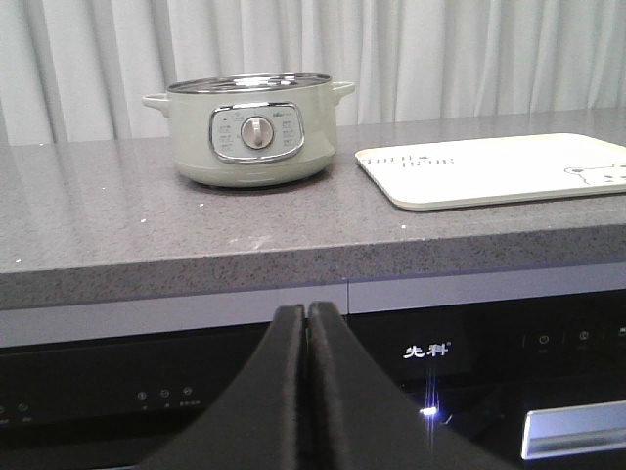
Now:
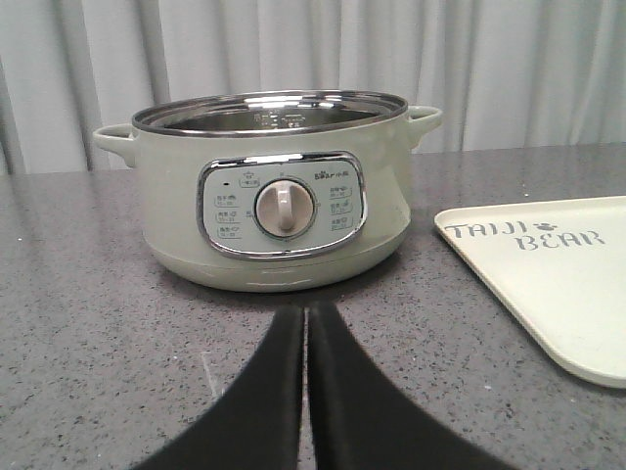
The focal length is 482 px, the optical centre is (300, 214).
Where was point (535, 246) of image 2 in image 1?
[412, 165]
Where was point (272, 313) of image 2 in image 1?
[252, 196]
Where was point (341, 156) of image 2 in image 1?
[289, 104]
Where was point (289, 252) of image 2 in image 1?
[260, 158]
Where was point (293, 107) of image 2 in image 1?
[265, 84]
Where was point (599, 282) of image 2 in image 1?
[437, 178]
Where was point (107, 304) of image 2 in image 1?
[154, 196]
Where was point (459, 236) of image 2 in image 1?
[369, 163]
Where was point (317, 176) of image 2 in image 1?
[274, 115]
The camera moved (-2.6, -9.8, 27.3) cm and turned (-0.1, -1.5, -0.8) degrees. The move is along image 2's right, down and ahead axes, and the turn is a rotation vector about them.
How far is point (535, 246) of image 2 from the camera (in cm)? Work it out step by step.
Same point in image 1: (412, 165)
Lens distortion: small
With the camera's turn undone = (412, 165) rotated by (0.1, 1.5, 0.8) degrees = (426, 165)
Disparity in x = 426 - 535 = -109 px
Pixels from centre = 426 - 300 = 126 px
Depth = (focal length * move right - pixels from centre * move ahead) / disparity = (482 * (-2.6) - 126 * 27.3) / (-109) = (-1253.2 - 3439.8) / (-109) = -4693 / (-109) = 43.1 cm
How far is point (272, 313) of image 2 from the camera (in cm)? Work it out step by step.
Same point in image 1: (252, 196)
Lens distortion: small
With the camera's turn undone = (252, 196) rotated by (0.1, 1.5, 0.8) degrees = (265, 195)
Disparity in y = 195 - 313 = -118 px
Pixels from centre = 195 - 214 = -19 px
Depth = (focal length * move down - pixels from centre * move ahead) / disparity = (482 * (-9.8) - (-19) * 27.3) / (-118) = (-4723.6 - (-518.7)) / (-118) = -4204.9 / (-118) = 35.6 cm
